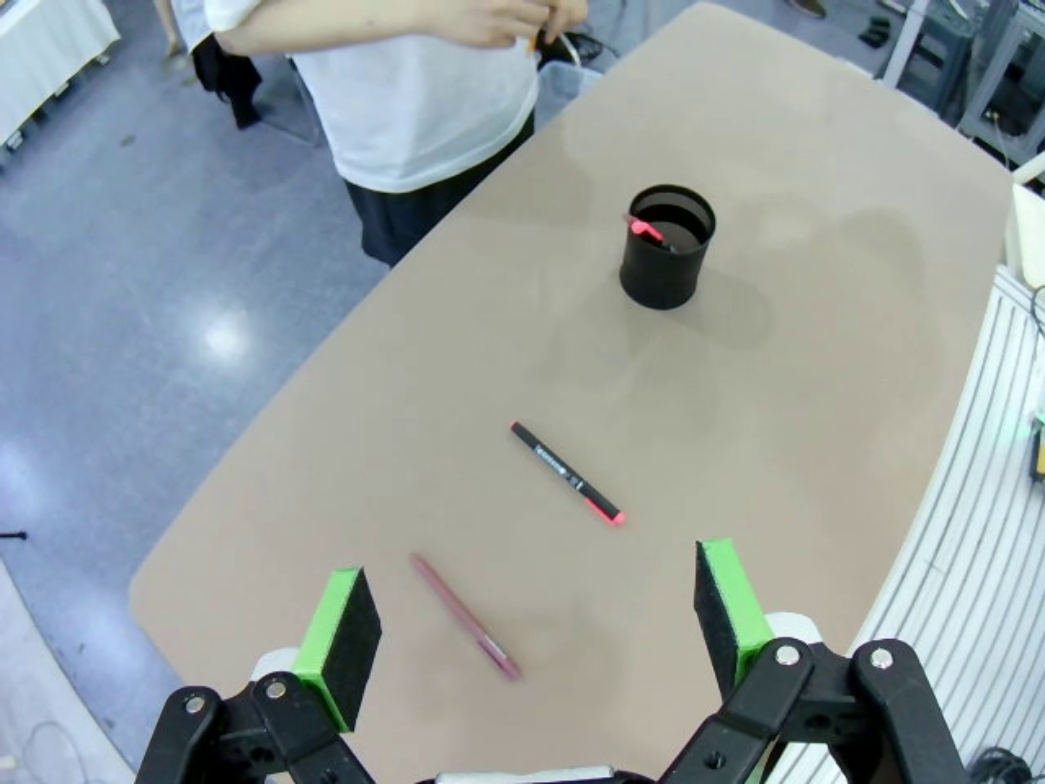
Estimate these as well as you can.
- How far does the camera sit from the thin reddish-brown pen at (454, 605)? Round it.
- Approximately 49 cm.
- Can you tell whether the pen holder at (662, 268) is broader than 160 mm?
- nope
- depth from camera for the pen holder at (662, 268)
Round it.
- That's 53 cm.
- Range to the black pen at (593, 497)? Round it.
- Somewhere near 52 cm.
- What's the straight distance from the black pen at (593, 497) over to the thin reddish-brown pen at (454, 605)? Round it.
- It's about 15 cm.
